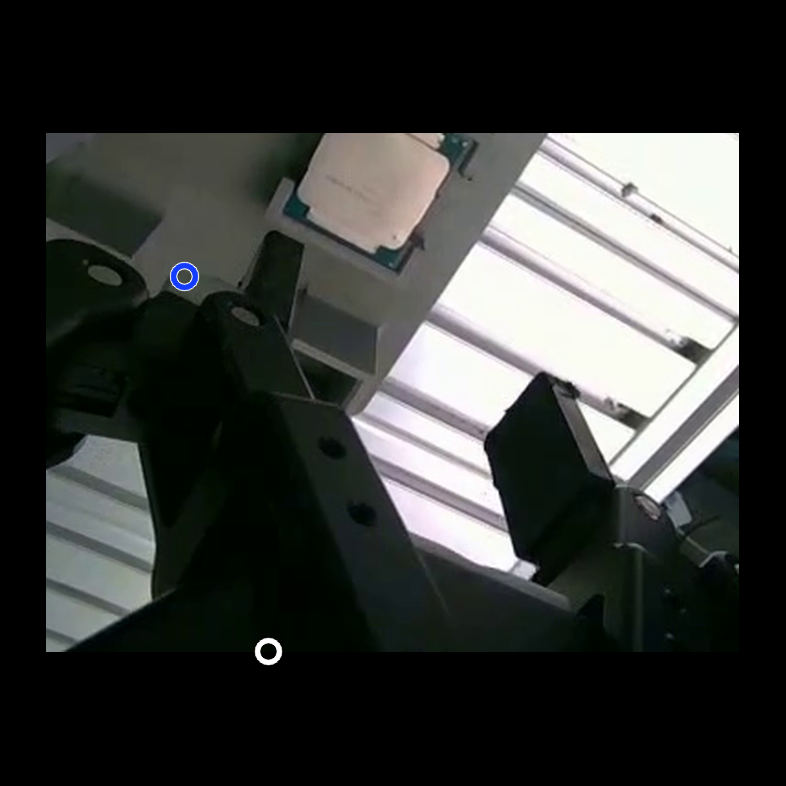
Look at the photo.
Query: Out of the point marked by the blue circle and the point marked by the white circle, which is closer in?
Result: the point marked by the white circle
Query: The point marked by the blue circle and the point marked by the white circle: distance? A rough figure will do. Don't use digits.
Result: seven centimetres
